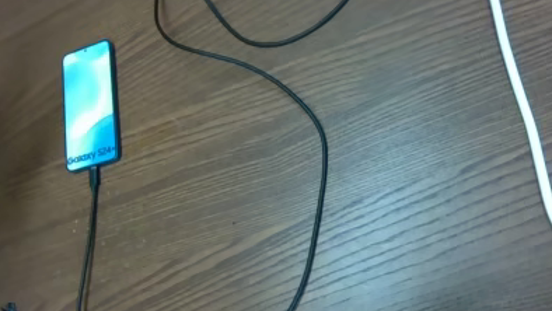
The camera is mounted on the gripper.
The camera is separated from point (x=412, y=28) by 45.3 cm.
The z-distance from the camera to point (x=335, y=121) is 45.6 cm.
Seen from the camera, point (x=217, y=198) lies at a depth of 47.8 cm.
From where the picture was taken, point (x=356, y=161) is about 44.0 cm away.
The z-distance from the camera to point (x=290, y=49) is 49.1 cm.
